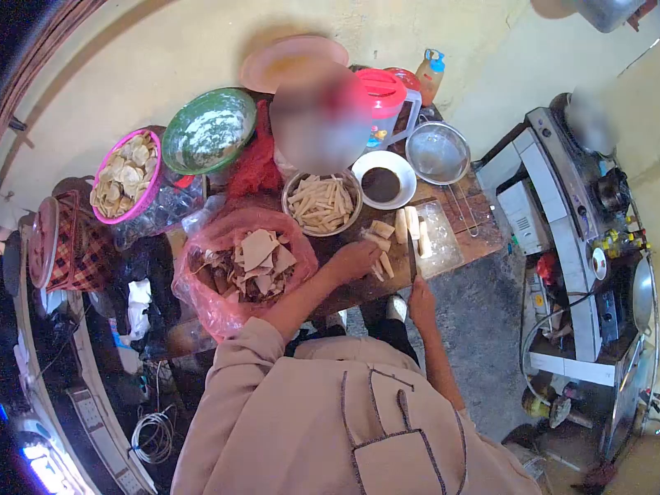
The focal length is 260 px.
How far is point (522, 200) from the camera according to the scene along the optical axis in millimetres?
1173

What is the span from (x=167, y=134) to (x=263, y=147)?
0.260 meters

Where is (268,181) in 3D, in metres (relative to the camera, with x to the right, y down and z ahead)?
(-0.135, -0.143, 0.533)

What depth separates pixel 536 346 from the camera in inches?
46.65

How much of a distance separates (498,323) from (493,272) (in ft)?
1.046

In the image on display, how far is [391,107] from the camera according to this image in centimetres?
46.1

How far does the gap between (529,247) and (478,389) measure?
95.1cm

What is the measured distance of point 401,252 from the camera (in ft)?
1.928

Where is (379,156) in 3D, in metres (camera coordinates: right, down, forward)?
(0.118, -0.226, 0.591)

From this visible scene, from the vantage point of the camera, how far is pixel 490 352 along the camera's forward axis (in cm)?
122.7

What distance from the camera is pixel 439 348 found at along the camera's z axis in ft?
1.394

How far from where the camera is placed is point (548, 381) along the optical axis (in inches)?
41.80

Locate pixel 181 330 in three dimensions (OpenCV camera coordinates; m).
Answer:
(-0.380, 0.204, 0.539)

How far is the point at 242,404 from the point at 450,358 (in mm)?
1383

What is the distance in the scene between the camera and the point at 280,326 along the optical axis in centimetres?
45.5

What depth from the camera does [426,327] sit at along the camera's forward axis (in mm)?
449
